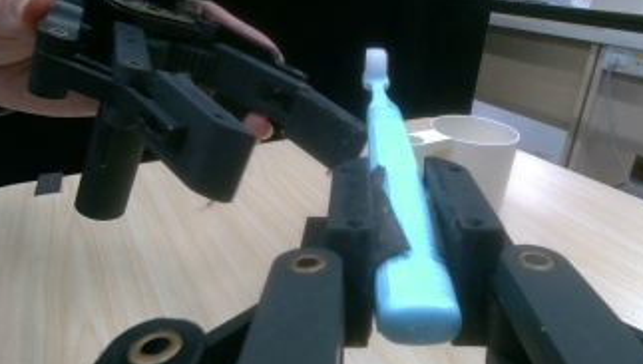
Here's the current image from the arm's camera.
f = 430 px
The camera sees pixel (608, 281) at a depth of 326 millimetres.
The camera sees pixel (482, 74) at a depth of 1690 millimetres.
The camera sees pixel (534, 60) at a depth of 1486 millimetres.
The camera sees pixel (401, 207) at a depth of 86 millimetres.
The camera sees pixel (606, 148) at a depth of 1421 millimetres.
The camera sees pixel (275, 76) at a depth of 190 millimetres.
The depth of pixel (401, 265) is 74 millimetres.
